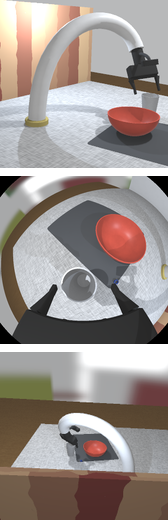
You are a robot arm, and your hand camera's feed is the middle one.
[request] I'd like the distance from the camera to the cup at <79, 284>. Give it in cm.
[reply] about 21.2 centimetres
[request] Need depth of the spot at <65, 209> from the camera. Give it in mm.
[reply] about 315 millimetres
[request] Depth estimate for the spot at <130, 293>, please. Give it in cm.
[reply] about 18.5 centimetres
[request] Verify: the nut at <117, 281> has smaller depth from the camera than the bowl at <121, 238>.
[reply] yes
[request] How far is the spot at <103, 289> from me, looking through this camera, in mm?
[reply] about 203 millimetres
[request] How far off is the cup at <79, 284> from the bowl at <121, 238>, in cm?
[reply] about 24.2 centimetres
